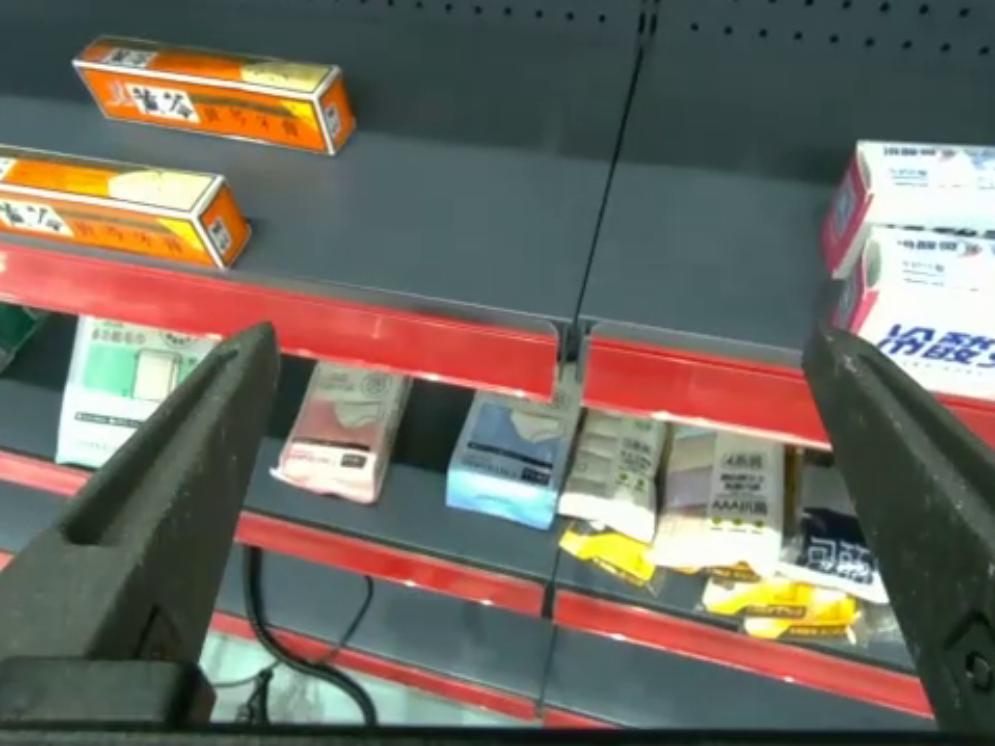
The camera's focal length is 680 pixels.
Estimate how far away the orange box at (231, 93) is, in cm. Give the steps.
Physical size: about 19.7 cm
Opposite edges: (76, 68), (351, 113)
Size in the image = sqrt((351 - 76)^2 + (113 - 68)^2) = 279 px
Depth = focal length * physical size / size in the image = 680 * 19.7 / 279 = 48.0 cm
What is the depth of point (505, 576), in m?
0.71
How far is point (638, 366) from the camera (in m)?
0.35
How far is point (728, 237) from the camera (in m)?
0.39
